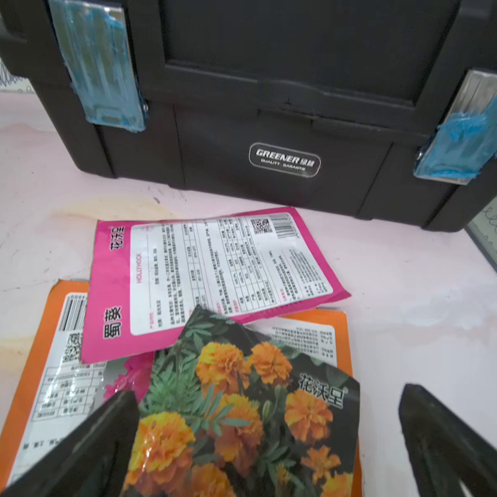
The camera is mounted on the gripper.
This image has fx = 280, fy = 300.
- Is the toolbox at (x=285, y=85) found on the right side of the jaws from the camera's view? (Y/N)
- Y
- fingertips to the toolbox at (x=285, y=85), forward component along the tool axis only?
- approximately 5.8 in
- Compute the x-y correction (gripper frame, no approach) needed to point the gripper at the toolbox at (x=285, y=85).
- 0.4 in right, 3.6 in up
